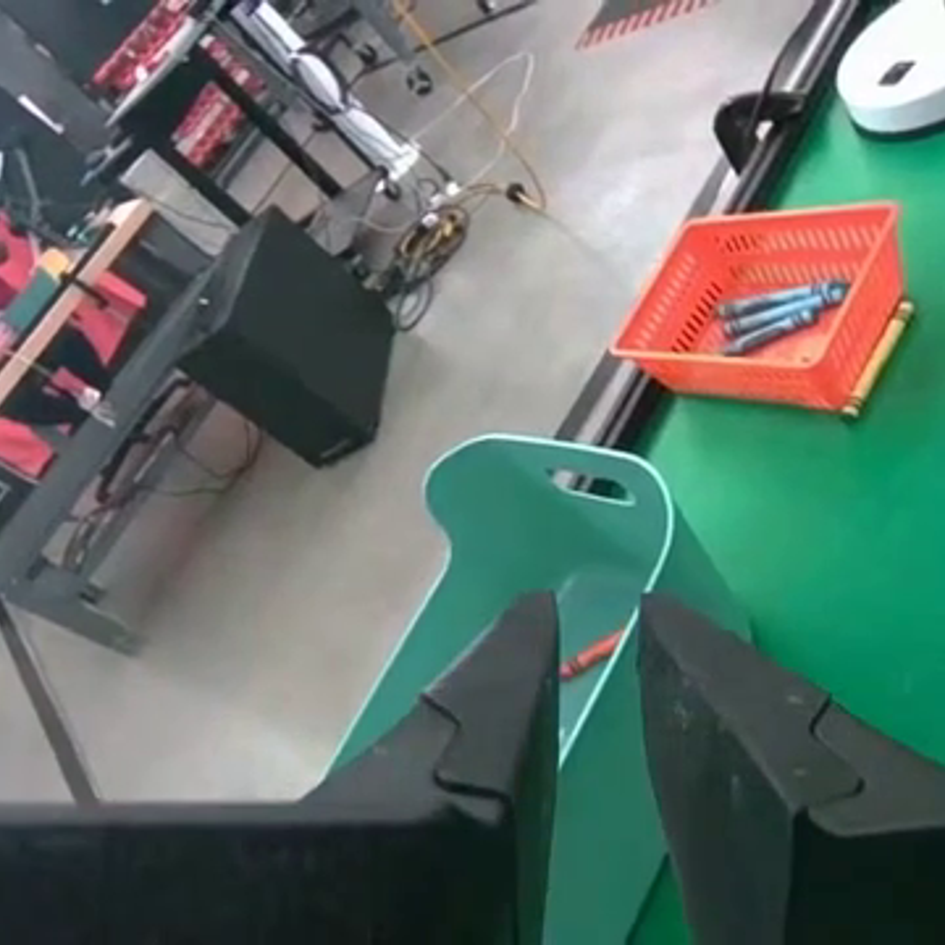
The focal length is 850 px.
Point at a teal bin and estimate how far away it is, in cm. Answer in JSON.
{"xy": [547, 536], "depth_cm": 49.4}
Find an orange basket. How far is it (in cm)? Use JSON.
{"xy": [738, 258], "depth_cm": 55.6}
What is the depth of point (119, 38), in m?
2.828
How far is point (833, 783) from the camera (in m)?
0.061
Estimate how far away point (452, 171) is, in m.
3.348
